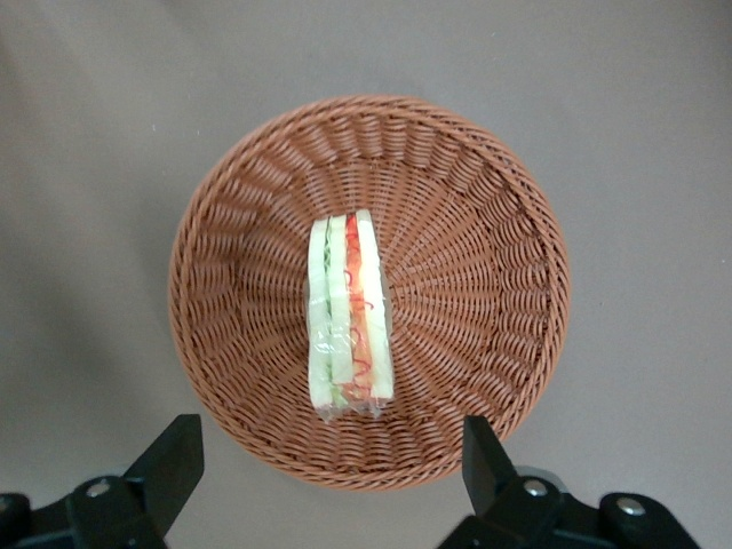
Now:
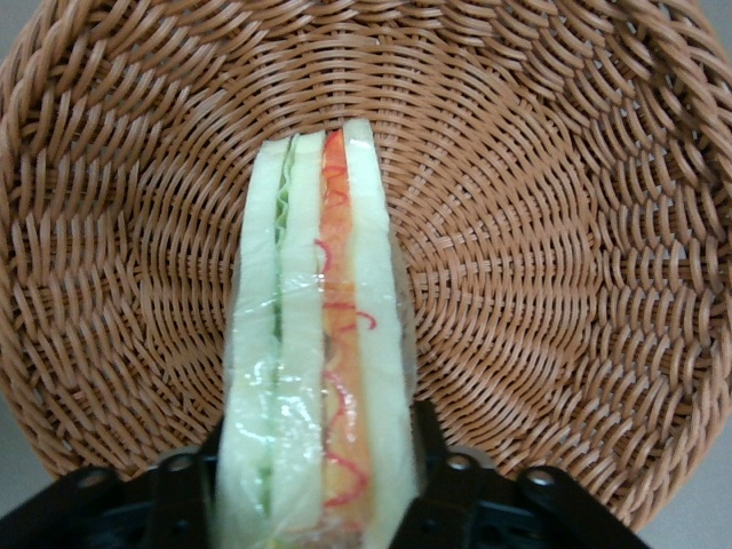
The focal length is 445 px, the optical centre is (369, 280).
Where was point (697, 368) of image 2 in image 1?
[543, 328]
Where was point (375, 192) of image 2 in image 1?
[372, 247]
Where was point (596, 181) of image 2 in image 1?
[492, 233]
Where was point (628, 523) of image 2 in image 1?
[517, 416]
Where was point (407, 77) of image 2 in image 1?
[387, 185]
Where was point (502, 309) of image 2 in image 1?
[446, 305]
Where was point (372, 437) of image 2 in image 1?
[378, 354]
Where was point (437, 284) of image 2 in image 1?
[409, 293]
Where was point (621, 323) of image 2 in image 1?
[512, 310]
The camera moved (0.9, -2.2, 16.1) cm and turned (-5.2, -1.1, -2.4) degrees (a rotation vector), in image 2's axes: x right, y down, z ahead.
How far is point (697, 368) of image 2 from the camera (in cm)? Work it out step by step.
Match in image 1: (543, 328)
Lens distortion: small
Corrected for the turn = (543, 328) rotated by (5.2, 1.1, 2.4) degrees = (550, 295)
Parallax in x = 550 − 697 = -147 px
Pixels from centre = 550 − 369 = 181 px
Depth = (focal length × move right − pixels from centre × move ahead) / parallax = (445 × 0.9 − 181 × 16.1) / (-147) = (400.5 − 2914.1) / (-147) = -2513.6 / (-147) = 17.1 cm
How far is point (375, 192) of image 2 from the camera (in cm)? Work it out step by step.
Match in image 1: (372, 247)
Lens distortion: small
Corrected for the turn = (372, 247) rotated by (5.2, 1.1, 2.4) degrees = (383, 206)
Parallax in y = 206 − 192 = 14 px
Pixels from centre = 206 − 280 = -74 px
Depth = (focal length × move down − pixels from centre × move ahead) / parallax = (445 × (-2.2) − (-74) × 16.1) / 14 = (-979 − (-1191.4)) / 14 = 212.4 / 14 = 15.2 cm
